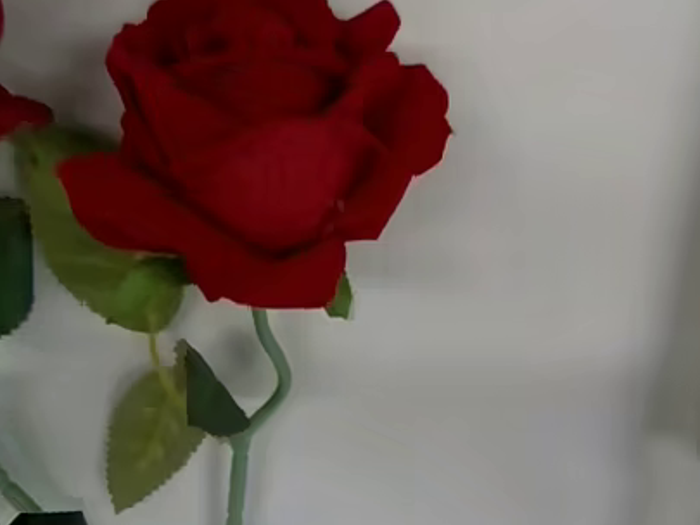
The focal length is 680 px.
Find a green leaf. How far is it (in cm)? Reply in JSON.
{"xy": [149, 432], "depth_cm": 23.0}
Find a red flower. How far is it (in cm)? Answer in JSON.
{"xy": [11, 114], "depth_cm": 17.9}
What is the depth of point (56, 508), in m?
0.238
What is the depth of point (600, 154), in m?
0.223
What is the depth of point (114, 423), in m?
0.229
